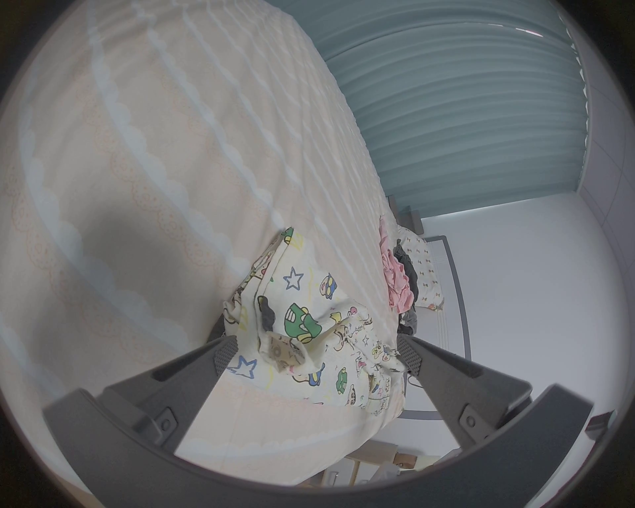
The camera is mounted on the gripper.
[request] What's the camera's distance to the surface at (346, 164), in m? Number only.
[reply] 0.490
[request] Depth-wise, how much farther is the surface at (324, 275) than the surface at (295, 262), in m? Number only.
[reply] 0.056
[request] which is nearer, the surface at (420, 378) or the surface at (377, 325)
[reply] surface at (420, 378)
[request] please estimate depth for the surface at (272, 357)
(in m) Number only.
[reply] 0.124
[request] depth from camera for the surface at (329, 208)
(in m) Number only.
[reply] 0.326
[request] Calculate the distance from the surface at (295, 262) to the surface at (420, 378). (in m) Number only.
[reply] 0.143
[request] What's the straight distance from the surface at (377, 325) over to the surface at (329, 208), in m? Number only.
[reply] 0.381
